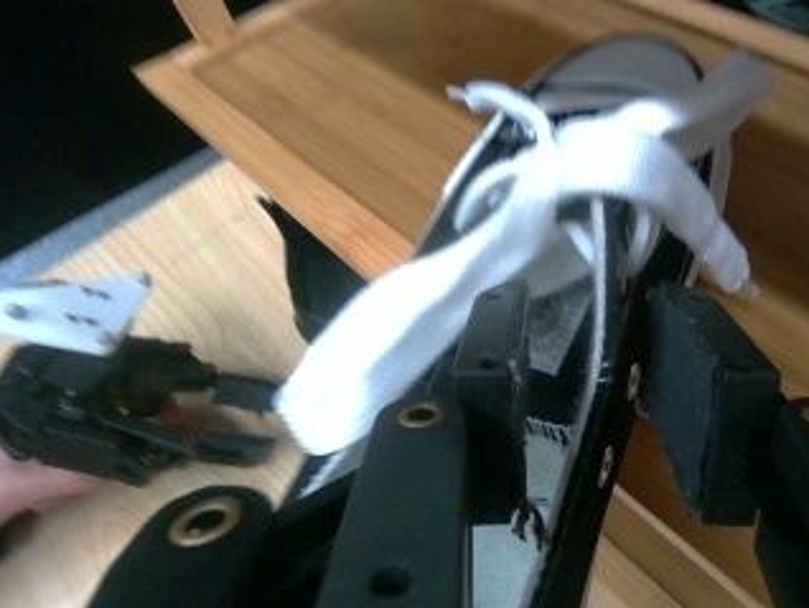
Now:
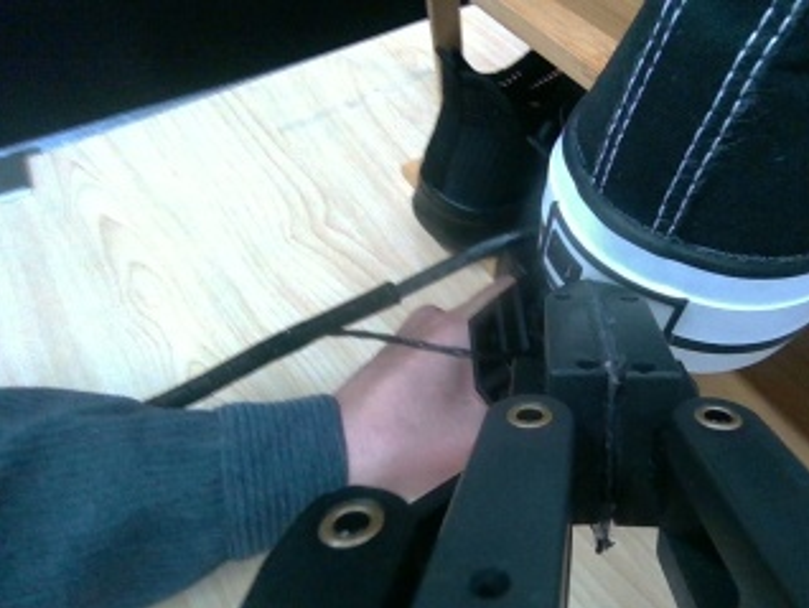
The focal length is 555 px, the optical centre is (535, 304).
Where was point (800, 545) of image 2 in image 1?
on the gripper
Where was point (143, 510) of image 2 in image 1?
out of view
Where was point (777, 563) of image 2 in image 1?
on the gripper
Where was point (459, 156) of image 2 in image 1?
[313, 282]
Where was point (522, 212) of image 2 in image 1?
hidden
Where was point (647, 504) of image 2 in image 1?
on the gripper
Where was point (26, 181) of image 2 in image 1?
out of view
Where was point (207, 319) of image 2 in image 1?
hidden
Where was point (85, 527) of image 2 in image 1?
out of view
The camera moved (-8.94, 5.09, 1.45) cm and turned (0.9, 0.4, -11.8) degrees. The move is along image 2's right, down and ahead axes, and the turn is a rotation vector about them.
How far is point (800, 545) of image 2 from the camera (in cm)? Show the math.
Same point in image 1: it moves with the camera, so can't triangulate
Depth ≈ 5.2 cm
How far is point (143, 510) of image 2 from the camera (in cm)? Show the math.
Same point in image 1: out of view, so can't triangulate
Depth ≈ 19.9 cm
